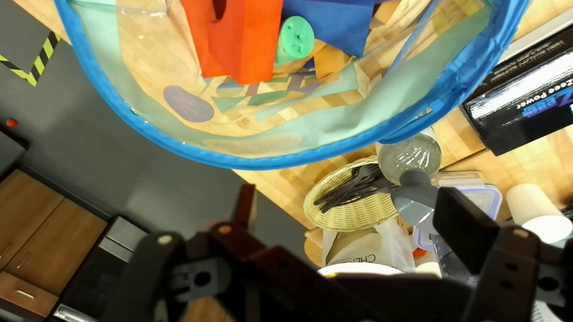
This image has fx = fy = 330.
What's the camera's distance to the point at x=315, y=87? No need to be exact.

319 millimetres

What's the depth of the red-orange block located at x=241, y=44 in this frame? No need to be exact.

279 millimetres

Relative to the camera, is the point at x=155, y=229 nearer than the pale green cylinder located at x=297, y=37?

no

